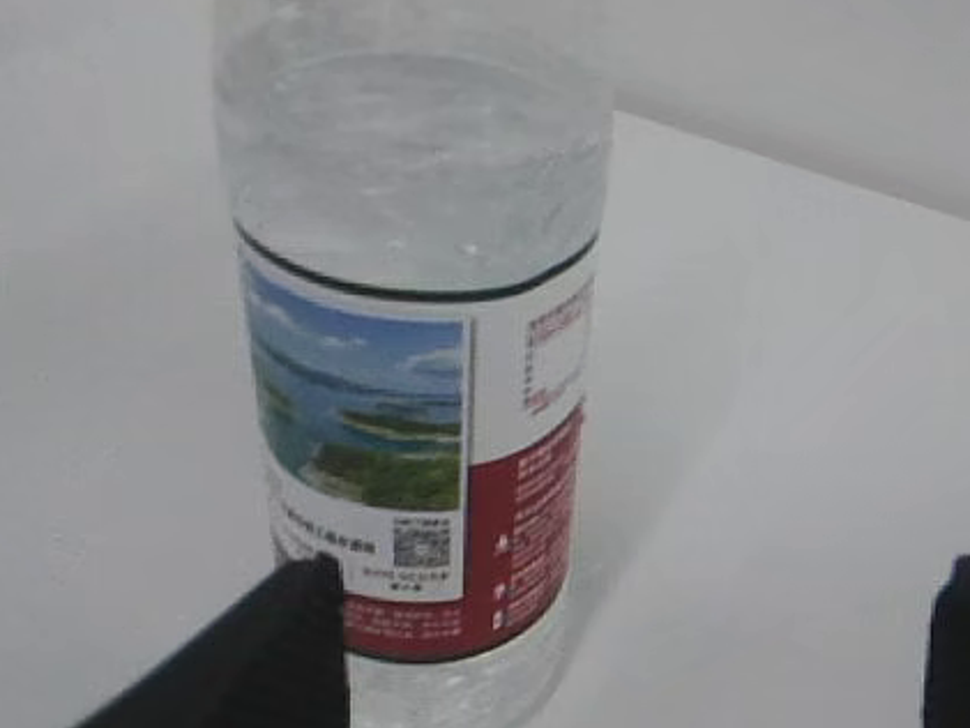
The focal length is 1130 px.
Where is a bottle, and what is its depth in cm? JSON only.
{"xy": [415, 95], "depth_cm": 17.2}
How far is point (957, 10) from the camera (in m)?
0.46
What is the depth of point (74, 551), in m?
0.28
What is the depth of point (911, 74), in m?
0.48
